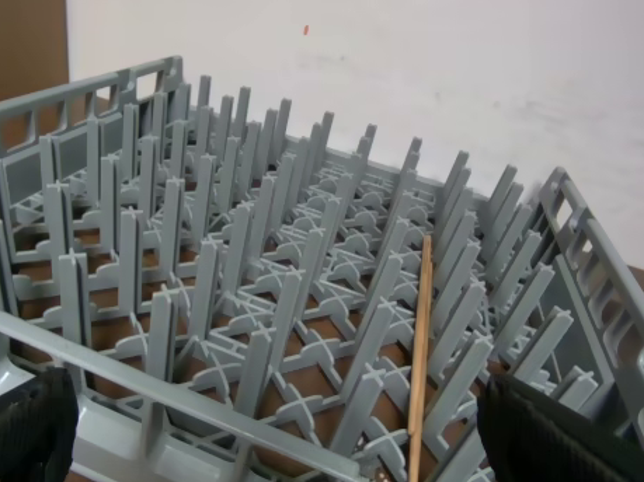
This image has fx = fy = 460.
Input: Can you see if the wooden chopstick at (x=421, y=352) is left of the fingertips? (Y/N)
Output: N
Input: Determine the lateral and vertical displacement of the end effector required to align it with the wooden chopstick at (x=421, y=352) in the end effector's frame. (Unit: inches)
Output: right: 4.0 inches, then down: 5.8 inches
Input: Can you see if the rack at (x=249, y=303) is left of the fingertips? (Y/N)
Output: Y
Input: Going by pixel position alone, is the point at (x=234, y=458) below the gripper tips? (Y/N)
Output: Y
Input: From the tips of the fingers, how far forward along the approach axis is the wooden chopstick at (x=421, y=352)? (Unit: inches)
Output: about 7.2 inches
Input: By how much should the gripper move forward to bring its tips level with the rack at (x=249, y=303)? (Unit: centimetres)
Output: about 21.8 centimetres
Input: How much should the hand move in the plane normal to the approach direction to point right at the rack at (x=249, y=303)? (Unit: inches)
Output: left: 0.9 inches, then down: 5.0 inches
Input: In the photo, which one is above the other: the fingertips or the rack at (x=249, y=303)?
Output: the rack at (x=249, y=303)
